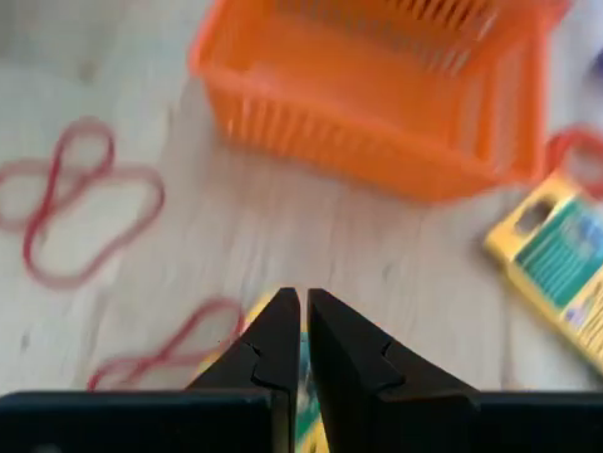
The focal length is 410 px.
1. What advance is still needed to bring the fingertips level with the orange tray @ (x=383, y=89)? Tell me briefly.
Still 0.152 metres.
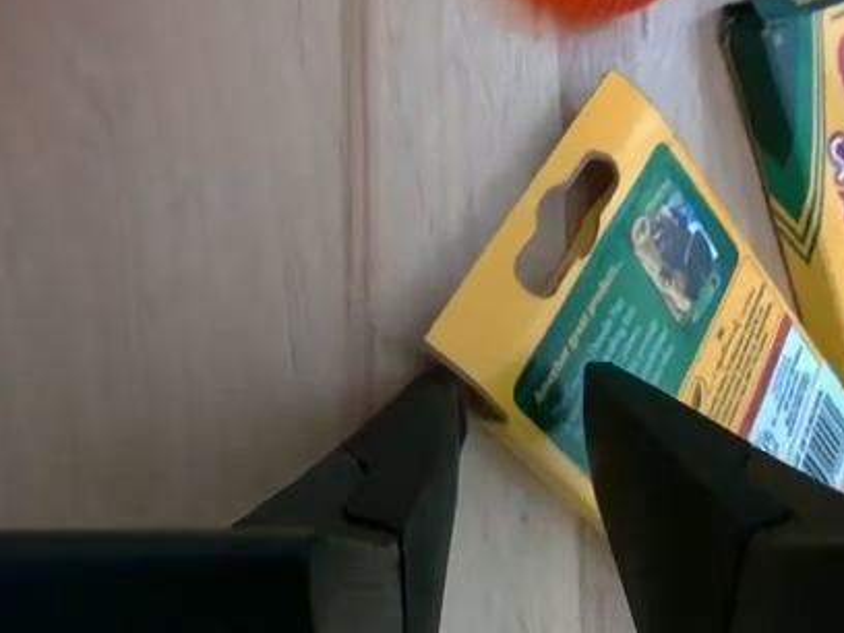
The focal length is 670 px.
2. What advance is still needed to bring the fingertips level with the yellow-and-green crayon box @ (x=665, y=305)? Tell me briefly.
Still 0.015 metres.
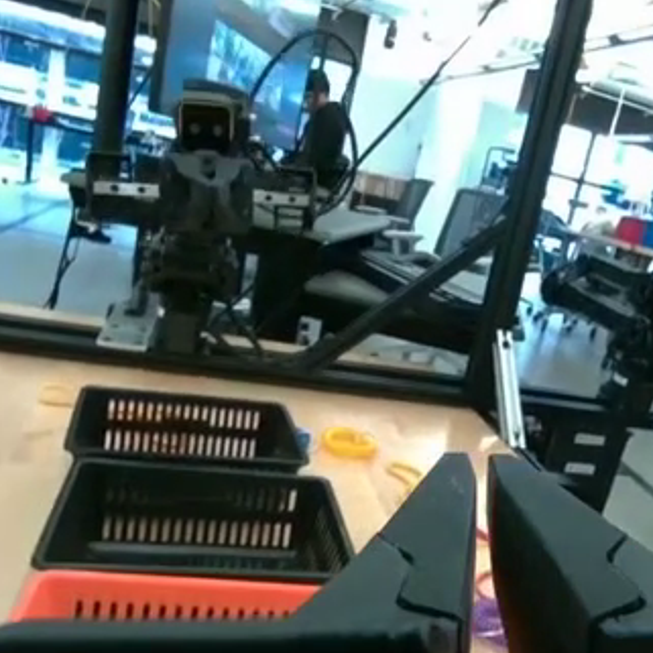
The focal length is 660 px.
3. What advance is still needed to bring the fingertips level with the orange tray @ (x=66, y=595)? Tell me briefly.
Still 0.135 metres.
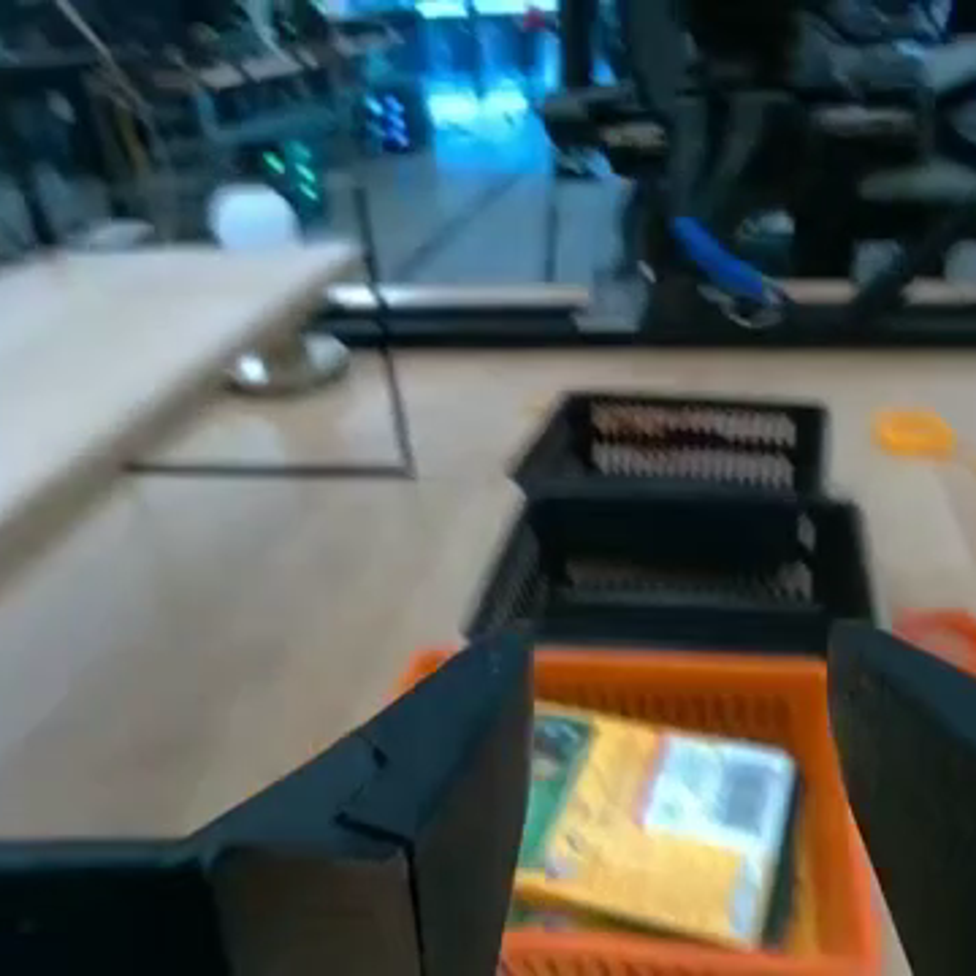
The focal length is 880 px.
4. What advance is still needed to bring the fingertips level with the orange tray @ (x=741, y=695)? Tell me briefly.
Still 0.166 metres.
